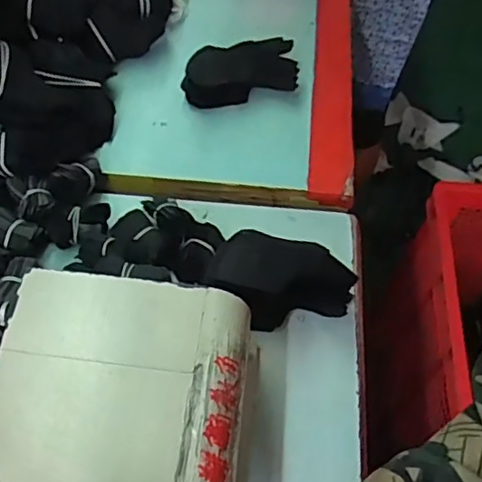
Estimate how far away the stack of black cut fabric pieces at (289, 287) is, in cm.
64.2
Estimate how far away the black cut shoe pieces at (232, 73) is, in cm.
82.1
